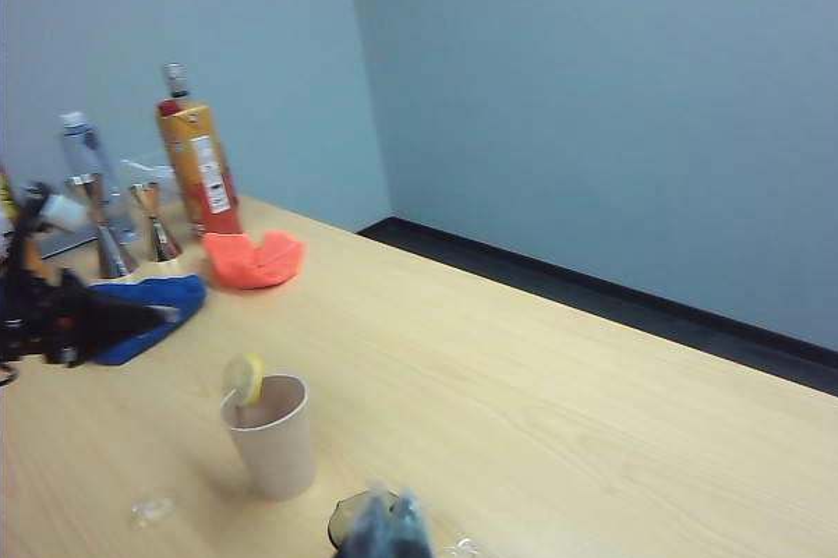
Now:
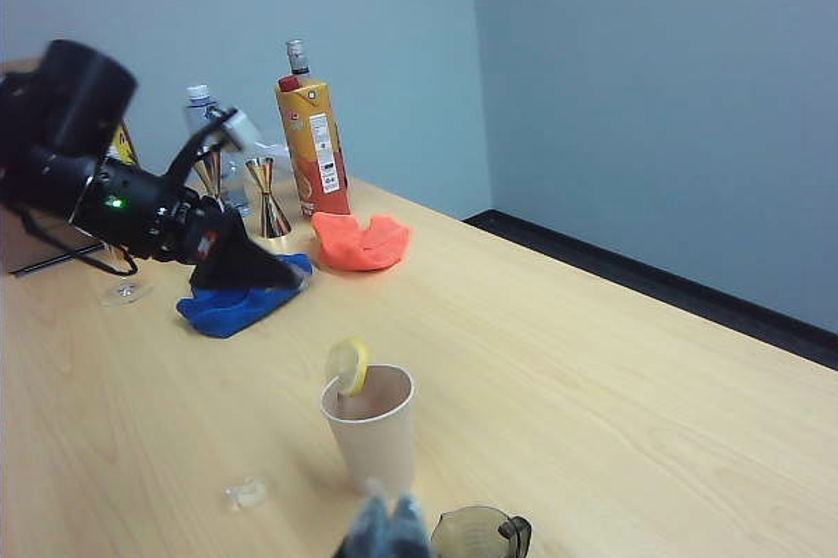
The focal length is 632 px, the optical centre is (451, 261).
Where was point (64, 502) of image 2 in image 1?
out of view
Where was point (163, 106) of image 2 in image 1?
[35, 130]
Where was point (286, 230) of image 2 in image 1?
[176, 253]
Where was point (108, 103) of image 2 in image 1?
moved
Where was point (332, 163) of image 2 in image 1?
[220, 184]
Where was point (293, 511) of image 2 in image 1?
[199, 520]
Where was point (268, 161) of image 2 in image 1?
[152, 185]
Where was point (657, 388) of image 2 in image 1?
[530, 372]
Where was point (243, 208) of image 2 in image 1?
[129, 233]
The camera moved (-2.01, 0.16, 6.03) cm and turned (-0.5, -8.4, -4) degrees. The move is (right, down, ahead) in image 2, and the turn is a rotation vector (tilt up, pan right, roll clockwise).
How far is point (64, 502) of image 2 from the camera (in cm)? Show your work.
In image 1: out of view, so can't triangulate
Depth by eye ~ 56.7 cm
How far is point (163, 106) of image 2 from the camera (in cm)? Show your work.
In image 1: (35, 130)
Lens distortion: small
With the camera's turn undone = (35, 130) rotated by (0.5, 8.4, 4) degrees = (165, 111)
Shift in y = 111 - 106 = 5 px, too small to triangulate
Depth by eye ~ 192.6 cm
